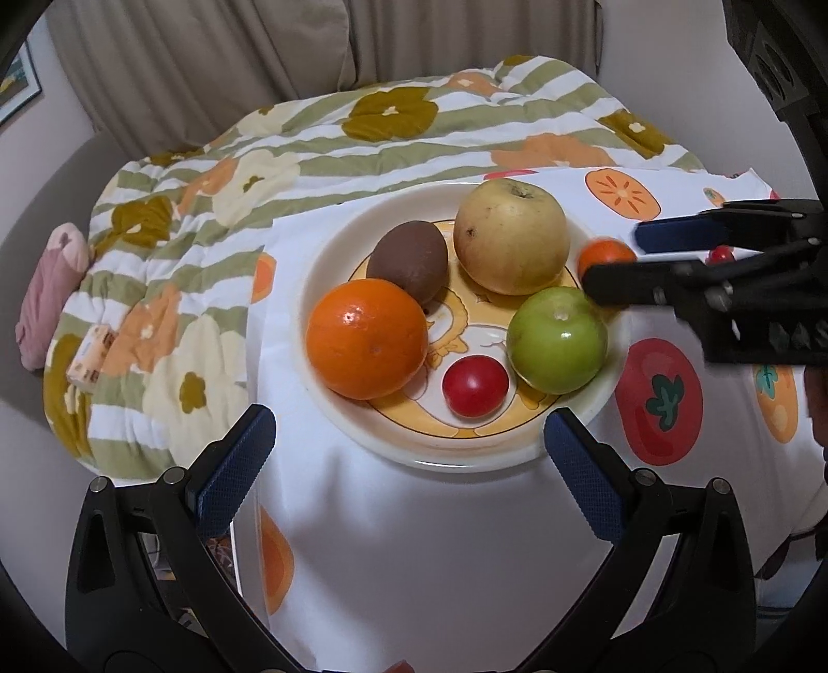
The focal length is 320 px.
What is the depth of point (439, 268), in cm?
18.4
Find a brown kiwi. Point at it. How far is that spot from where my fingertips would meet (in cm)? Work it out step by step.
Where the fingertips would meet: pixel (410, 400), depth: about 13.1 cm
Brown kiwi: pixel (408, 262), depth: about 17.9 cm
Forward = object depth - fingertip depth = 17.9 - 13.1 = 4.8 cm
Right of the fingertips: about -0.1 cm
Down from the fingertips: about -6.6 cm
Total distance = sqrt(forward^2 + right^2 + down^2) = sqrt(4.8^2 + (-0.1)^2 + (-6.6)^2) = 8.2 cm
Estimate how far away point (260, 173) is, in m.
0.679
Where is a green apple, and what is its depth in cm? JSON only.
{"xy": [557, 347], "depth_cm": 13.0}
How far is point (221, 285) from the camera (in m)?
0.534
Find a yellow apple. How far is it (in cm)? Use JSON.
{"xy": [511, 237], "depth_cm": 15.5}
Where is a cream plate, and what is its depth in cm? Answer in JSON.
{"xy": [337, 244], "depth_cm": 21.1}
